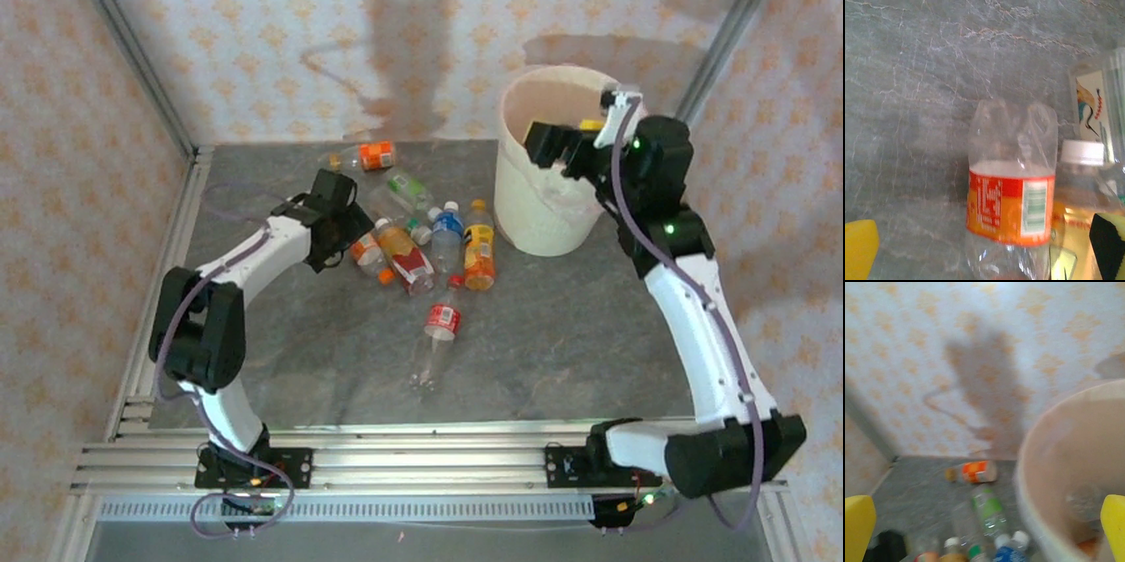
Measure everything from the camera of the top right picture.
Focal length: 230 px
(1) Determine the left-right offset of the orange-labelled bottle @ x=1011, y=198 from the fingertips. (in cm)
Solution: Right 1.6 centimeters
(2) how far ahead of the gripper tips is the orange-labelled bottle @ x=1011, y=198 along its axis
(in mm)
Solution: 36 millimeters
